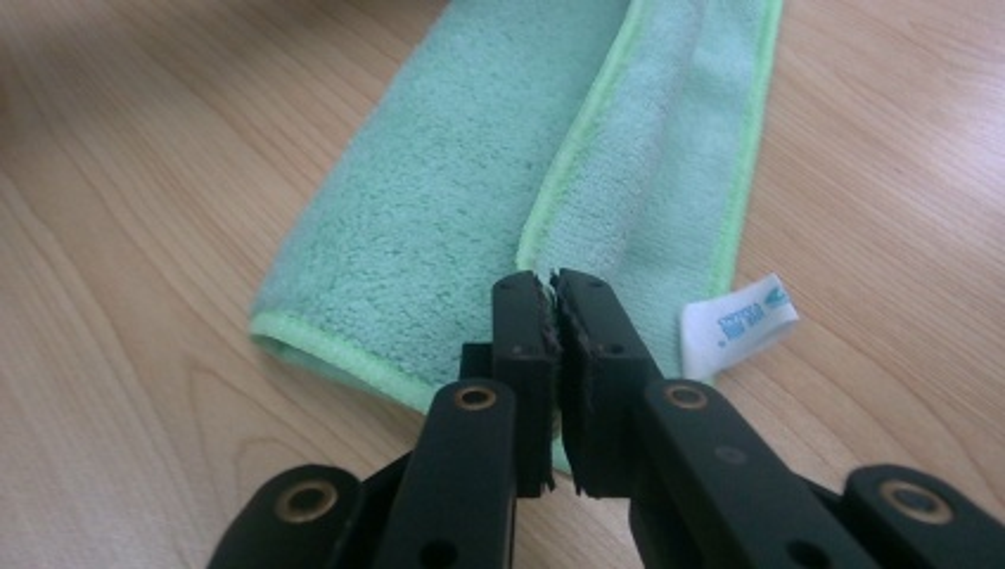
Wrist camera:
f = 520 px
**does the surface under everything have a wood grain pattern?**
yes, the surface has a light wood grain pattern.

**What does the small white care label at 735,321 measure across?**
1.7 cm

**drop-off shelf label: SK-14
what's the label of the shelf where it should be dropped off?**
the drop-off shelf label is SK-14.

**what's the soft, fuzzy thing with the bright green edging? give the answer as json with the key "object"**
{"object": "cloth"}

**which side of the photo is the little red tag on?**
the little tag is on the right side, but it's white with blue print, not red.

